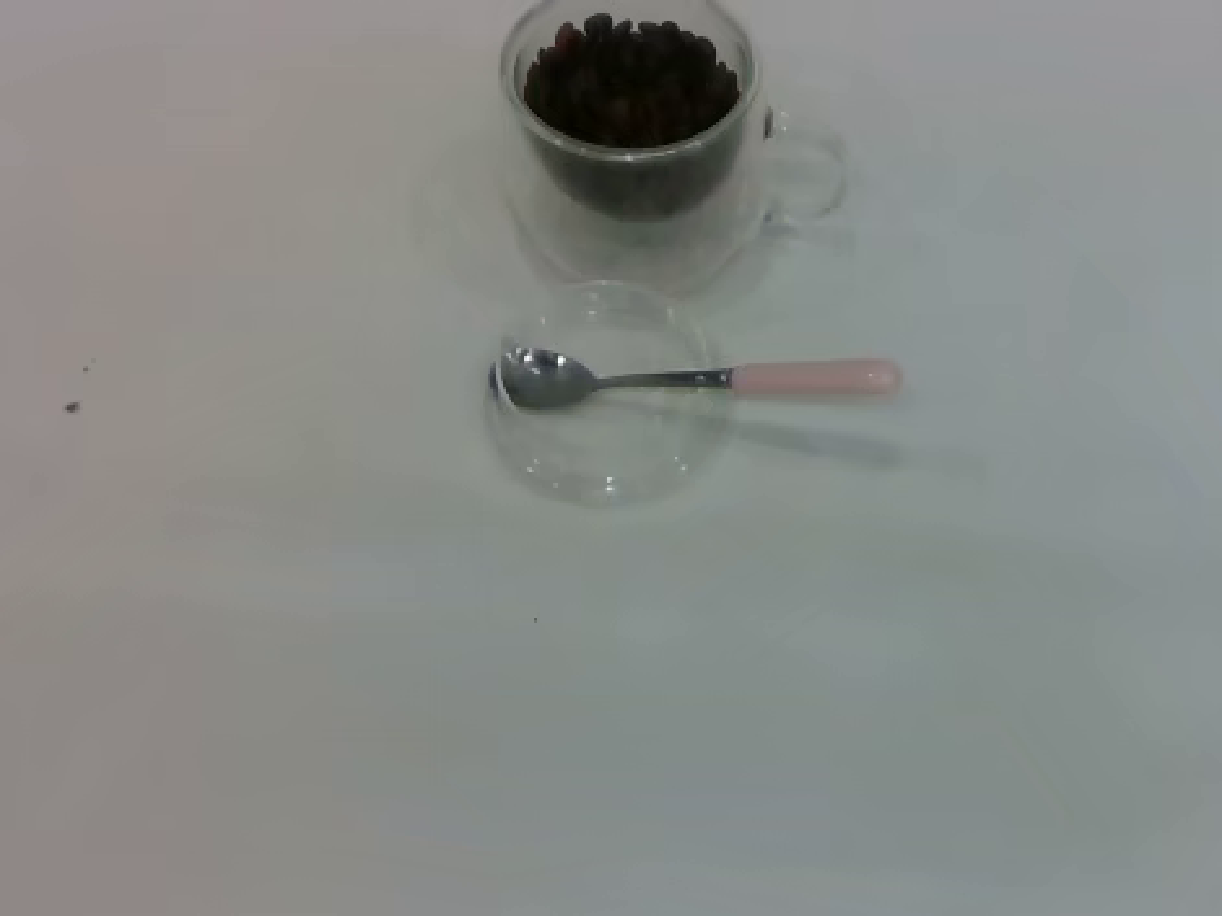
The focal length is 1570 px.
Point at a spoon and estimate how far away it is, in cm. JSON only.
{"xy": [538, 377], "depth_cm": 56.3}
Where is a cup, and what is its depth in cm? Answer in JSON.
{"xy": [655, 219], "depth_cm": 56.7}
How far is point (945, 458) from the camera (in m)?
0.561
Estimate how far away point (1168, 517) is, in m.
0.553
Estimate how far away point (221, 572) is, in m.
0.526
